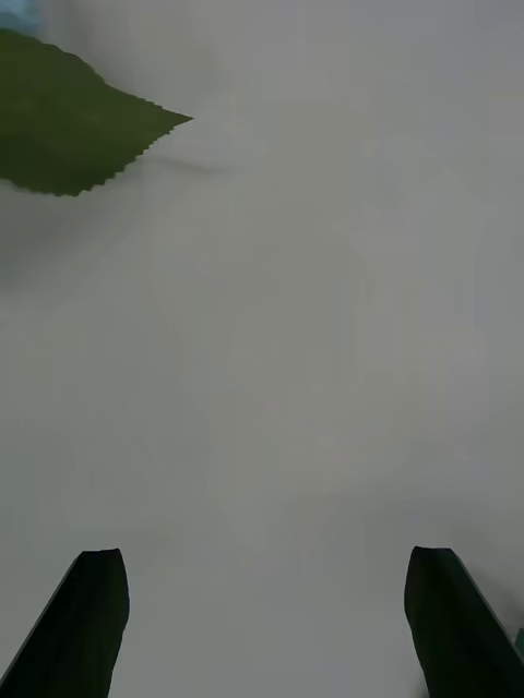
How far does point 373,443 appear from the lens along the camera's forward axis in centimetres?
25.0

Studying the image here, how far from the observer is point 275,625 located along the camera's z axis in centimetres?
27.3

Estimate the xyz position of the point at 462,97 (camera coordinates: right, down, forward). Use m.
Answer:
(0.104, -0.127, 0.213)

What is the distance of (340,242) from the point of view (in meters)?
0.225

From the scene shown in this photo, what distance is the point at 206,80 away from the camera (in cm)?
20.5

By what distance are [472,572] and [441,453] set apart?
0.089 m

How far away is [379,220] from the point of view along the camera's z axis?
0.224m

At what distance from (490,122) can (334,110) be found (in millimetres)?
81

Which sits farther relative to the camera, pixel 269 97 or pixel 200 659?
pixel 200 659

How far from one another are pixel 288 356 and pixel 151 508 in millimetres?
121

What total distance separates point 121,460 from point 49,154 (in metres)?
0.164

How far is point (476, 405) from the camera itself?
249mm

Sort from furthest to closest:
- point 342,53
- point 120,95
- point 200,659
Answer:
point 200,659, point 342,53, point 120,95

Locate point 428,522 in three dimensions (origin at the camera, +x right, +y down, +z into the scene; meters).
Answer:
(0.107, 0.107, 0.264)

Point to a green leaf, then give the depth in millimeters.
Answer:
(76,120), 177 millimeters

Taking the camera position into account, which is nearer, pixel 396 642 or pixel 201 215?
pixel 201 215

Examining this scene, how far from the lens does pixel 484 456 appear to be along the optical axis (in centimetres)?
25.7

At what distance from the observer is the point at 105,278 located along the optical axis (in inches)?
8.72
